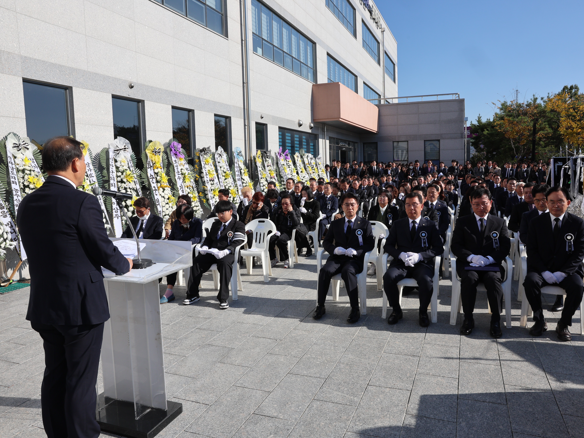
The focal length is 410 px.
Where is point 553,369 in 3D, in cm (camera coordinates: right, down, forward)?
(215, 124, 338)

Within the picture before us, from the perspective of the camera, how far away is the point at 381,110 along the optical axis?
82.3ft

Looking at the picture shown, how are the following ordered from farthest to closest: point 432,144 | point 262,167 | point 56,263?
point 432,144 > point 262,167 > point 56,263

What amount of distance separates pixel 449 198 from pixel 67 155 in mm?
9537

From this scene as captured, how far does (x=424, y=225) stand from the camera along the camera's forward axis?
4963mm

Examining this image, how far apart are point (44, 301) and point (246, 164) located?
10.9m

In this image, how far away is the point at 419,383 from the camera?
3238mm

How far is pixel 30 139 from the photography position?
6667 millimetres

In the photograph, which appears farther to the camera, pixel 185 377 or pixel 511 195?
pixel 511 195

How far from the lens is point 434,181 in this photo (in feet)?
30.3

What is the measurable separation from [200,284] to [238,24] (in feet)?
29.5

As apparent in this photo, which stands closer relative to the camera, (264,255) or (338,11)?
(264,255)

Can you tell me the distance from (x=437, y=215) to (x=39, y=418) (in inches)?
227

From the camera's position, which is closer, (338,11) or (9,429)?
(9,429)

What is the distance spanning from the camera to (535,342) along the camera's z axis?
3.96 meters

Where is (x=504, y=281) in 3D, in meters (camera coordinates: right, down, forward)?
(2.27, 0.67, 4.39)

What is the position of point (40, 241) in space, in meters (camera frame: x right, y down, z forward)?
(-1.30, 0.12, 2.13)

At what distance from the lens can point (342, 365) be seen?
3.56 meters

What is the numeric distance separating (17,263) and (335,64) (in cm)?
1764

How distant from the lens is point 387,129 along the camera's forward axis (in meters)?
25.1

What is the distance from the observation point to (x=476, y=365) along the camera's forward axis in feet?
11.5

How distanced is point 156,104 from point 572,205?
11245 millimetres

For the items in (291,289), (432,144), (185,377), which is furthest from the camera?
(432,144)
